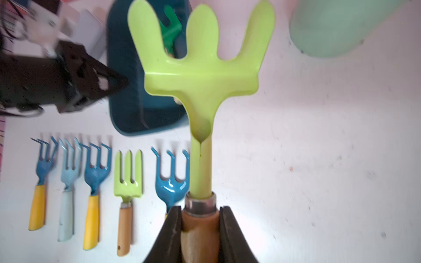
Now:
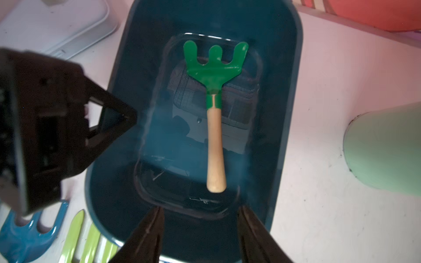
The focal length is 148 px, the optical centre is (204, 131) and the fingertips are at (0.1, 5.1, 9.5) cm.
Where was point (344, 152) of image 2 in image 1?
[292, 39]
